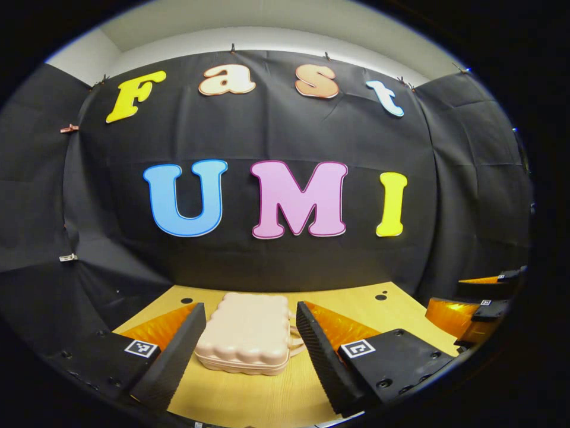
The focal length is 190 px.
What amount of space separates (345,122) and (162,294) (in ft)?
3.82

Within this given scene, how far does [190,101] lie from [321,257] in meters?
0.89

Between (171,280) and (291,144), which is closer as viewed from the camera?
(291,144)

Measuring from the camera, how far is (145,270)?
68.5 centimetres

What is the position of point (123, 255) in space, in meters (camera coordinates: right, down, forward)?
(-0.729, 0.216, 0.617)

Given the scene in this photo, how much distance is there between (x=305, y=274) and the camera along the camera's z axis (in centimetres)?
75.9

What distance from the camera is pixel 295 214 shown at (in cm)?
69.3

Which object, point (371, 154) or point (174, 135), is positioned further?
point (371, 154)

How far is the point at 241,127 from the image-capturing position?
62.3 centimetres

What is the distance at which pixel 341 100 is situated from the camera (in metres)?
0.65

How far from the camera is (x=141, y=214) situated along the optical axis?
622 millimetres

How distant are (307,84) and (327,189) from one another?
51.8 cm

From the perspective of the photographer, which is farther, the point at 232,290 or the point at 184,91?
the point at 232,290

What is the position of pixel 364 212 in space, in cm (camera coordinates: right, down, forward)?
(32.5, -0.8, 72.3)

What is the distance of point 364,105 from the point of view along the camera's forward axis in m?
0.66

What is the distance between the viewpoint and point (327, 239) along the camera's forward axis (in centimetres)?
72.8

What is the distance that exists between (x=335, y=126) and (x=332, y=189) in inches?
11.19
